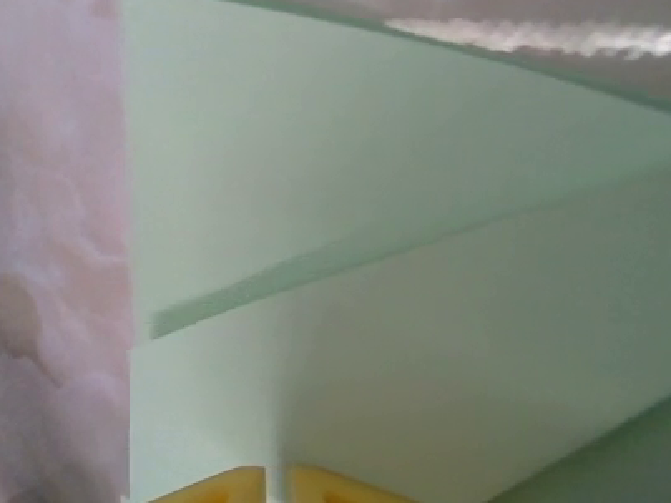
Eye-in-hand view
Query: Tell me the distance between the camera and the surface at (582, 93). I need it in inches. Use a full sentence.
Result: From the viewpoint of this photo, the surface at (582, 93) is 2.3 inches away.
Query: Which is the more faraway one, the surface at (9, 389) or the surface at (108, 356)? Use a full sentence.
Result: Comparing how far the surface at (9, 389) and the surface at (108, 356) are from the camera, the farther is the surface at (9, 389).
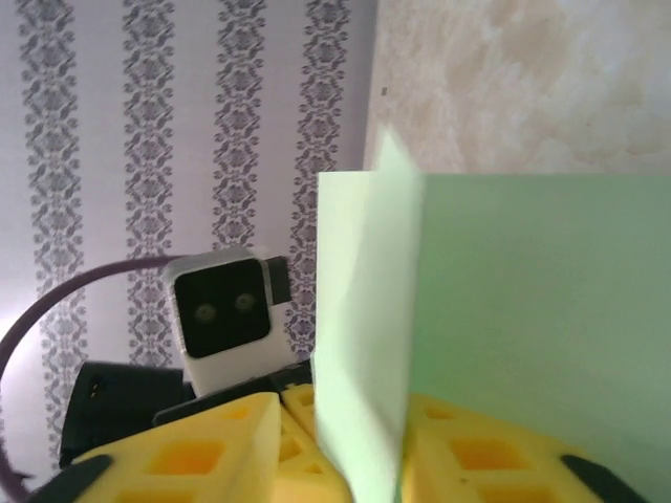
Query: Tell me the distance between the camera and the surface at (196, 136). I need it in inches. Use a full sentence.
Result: From the viewpoint of this photo, the surface at (196, 136) is 22.7 inches away.
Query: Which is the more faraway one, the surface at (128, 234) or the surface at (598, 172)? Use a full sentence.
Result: Comparing how far the surface at (128, 234) and the surface at (598, 172) are from the camera, the farther is the surface at (128, 234).
